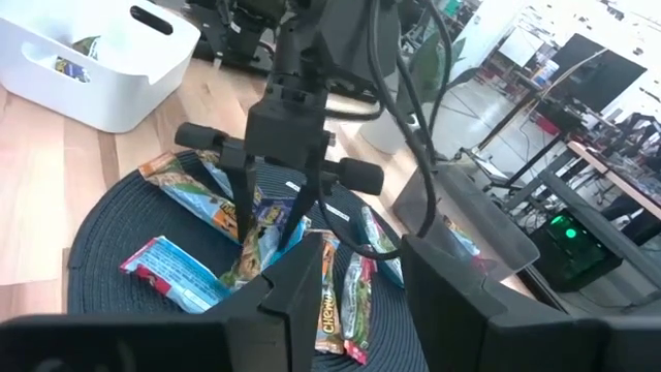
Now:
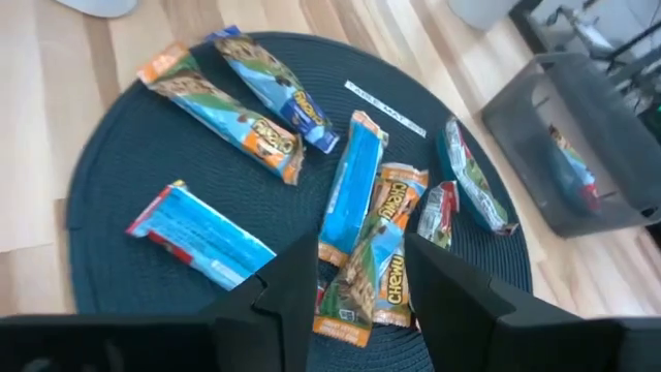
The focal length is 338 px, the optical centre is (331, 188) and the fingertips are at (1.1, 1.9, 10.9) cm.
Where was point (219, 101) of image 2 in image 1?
[197, 189]
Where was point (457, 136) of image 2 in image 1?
[370, 217]
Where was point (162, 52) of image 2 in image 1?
[158, 156]
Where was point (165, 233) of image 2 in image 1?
[151, 267]
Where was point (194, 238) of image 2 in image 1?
[173, 272]
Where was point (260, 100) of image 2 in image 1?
[225, 192]
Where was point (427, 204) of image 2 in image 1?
[350, 262]
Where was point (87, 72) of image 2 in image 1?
[96, 167]
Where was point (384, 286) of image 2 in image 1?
[320, 318]
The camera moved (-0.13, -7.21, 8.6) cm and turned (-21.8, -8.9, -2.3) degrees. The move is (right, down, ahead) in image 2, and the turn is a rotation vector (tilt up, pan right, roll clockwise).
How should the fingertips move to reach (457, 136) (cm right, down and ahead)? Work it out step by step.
In image 1: (370, 217)
Lens distortion: small
Corrected for the turn = (370, 217) rotated by (21.8, 8.9, 2.3) degrees = (429, 87)
Parallax in y = 87 - 136 = -49 px
Pixels from centre = 87 - 188 = -101 px
Depth = (focal length * move down - pixels from centre * move ahead) / parallax = (338 * (-7.21) - (-101) * 8.6) / (-49) = (-2436.98 - (-868.6)) / (-49) = -1568.38 / (-49) = 32.0 cm
Right of the camera = (x - centre x) * depth / focal length = (457 - 331) * 32.0 / 338 = 11.9 cm
Down from the camera = (y - centre y) * depth / focal length = (136 - 188) * 32.0 / 338 = -4.9 cm
From the fingertips = (right, down, depth) - fingertips = (11.9, -4.9, 32.0) - (1.1, 1.9, 10.9) = (10.8, -6.8, 21.1) cm
Is that point where the fingertips would close? no
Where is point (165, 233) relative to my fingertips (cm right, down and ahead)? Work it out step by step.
In image 1: (151, 267)
Lens distortion: small
Corrected for the turn = (151, 267) rotated by (21.8, 8.9, 2.3) degrees = (215, 130)
Parallax in y = 130 - 233 = -103 px
Pixels from centre = 130 - 188 = -58 px
Depth = (focal length * move down - pixels from centre * move ahead) / parallax = (338 * (-7.21) - (-58) * 8.6) / (-103) = (-2436.98 - (-498.8)) / (-103) = -1938.18 / (-103) = 18.8 cm
Right of the camera = (x - centre x) * depth / focal length = (165 - 331) * 18.8 / 338 = -9.2 cm
Down from the camera = (y - centre y) * depth / focal length = (233 - 188) * 18.8 / 338 = 2.5 cm
From the fingertips = (right, down, depth) - fingertips = (-9.2, 2.5, 18.8) - (1.1, 1.9, 10.9) = (-10.3, 0.6, 7.9) cm
Is that point where the fingertips would close? no
